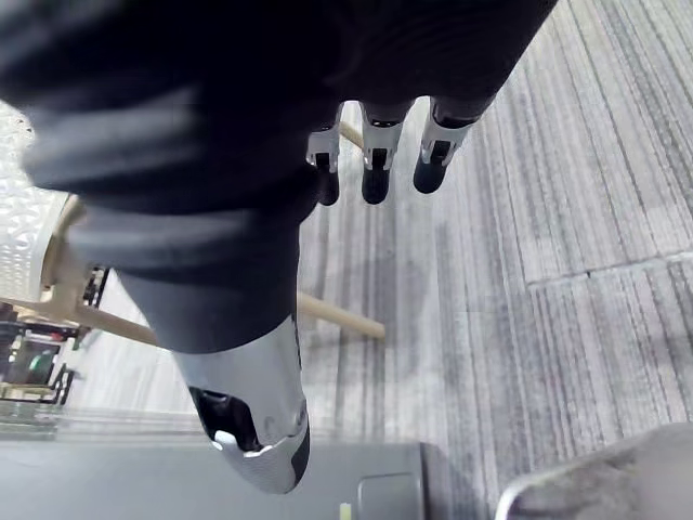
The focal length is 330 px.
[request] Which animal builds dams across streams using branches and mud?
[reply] The beaver
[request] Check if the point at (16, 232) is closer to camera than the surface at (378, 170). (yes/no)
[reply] No.
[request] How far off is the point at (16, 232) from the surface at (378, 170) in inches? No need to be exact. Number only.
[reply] 12
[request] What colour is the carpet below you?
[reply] Grey
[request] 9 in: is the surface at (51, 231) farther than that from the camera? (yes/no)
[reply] Yes.
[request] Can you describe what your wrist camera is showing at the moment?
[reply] I'm looking past my own dark-sleeved hand, with its metallic fingers pointing down over a streaked carpet. On the left there is a pale perforated surface with tan, leg-like supports, and a grey surface runs along the bottom. Some blurry clutter is visible in the background at the far left.
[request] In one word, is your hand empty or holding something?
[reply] Empty
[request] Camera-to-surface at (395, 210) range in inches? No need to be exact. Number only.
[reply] 23
